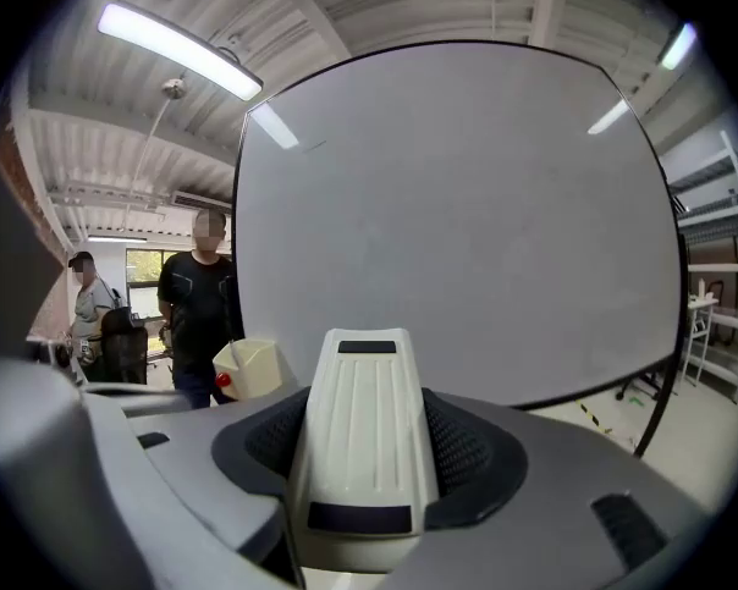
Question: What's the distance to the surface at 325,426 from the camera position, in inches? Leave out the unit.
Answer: 2.7

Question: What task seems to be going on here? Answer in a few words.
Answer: Possibly working at a whiteboard

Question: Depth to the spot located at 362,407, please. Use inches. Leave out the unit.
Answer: 3.0

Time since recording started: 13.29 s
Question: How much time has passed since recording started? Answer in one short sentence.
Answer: 13.29 s have passed since recording started.

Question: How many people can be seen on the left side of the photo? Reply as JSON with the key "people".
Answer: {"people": 2}

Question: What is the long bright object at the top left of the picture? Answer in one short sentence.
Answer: It is a ceiling light.

